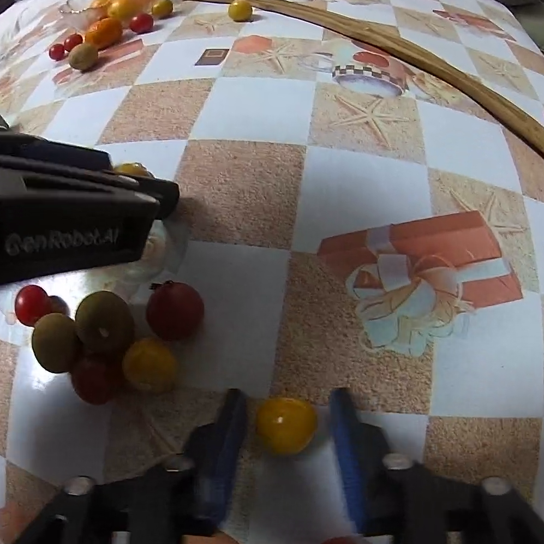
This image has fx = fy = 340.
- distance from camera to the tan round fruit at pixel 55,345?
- That's 11.2 cm.
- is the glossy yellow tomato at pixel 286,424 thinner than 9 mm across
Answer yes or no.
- No
